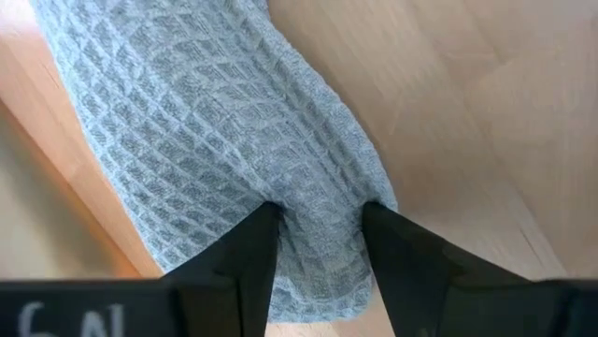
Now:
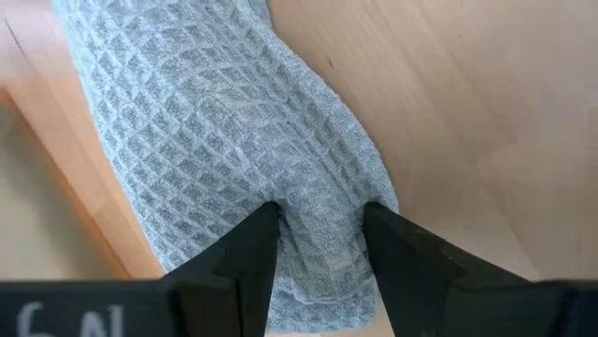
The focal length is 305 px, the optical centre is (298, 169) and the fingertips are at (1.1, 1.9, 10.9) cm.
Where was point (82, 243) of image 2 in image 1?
[60, 211]
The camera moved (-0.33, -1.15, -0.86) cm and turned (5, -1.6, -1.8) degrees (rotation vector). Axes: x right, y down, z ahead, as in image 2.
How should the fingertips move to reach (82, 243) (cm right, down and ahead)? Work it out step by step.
Match in image 1: (60, 211)
Lens distortion: small
Without the rotation = (60, 211) rotated by (-5, 1.6, 1.8) degrees = (68, 230)
Shift in x = 68 - 82 = -14 px
Pixels from centre = 68 - 298 = -230 px
Depth = (focal length * move right - pixels from centre * move ahead) / shift = (305 * (-0.33) - (-230) * (-0.86)) / (-14) = (-100.65 - 197.8) / (-14) = -298.45 / (-14) = 21.3 cm
Right of the camera: about -15.3 cm
Down from the camera: about 5.3 cm
Offset = (right, down, depth) - fingertips = (-15.3, 5.3, 21.3) - (1.1, 1.9, 10.9) = (-16.4, 3.4, 10.4) cm
Between the fingers? no
